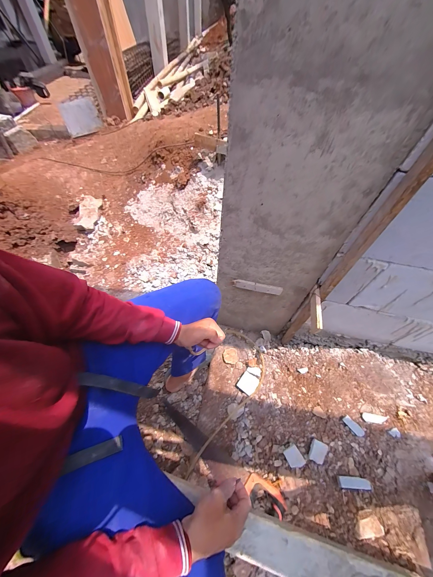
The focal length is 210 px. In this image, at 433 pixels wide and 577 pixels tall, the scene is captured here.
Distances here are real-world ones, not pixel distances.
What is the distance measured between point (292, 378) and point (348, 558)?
500mm

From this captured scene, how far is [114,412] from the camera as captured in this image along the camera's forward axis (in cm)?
42.4

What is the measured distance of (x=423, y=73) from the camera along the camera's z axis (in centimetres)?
27.2

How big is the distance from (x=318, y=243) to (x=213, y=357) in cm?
65.5

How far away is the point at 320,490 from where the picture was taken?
0.66 meters

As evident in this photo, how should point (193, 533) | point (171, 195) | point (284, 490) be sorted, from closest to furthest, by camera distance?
point (193, 533), point (284, 490), point (171, 195)

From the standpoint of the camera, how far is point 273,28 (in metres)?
0.27

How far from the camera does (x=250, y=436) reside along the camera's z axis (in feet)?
2.51

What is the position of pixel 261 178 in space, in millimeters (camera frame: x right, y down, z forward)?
(92, -222, 423)

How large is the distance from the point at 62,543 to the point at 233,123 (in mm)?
709

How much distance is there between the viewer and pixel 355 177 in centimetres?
38.6

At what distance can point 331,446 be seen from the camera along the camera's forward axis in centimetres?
70.5

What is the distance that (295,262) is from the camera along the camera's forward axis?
58.7cm

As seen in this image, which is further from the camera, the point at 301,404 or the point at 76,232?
the point at 76,232

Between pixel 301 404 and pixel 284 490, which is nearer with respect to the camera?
pixel 284 490

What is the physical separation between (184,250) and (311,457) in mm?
1049

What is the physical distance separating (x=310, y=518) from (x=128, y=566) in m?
0.62

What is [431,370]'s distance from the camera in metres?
0.85

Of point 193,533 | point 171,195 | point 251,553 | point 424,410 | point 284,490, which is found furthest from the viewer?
point 171,195

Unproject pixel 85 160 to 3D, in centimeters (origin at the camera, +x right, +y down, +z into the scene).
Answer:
(-93.7, -92.1, 150.1)

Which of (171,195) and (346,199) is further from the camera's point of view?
(171,195)

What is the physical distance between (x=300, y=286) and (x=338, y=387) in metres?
0.46

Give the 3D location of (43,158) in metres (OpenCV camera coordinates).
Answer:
(-1.195, -0.896, 1.443)
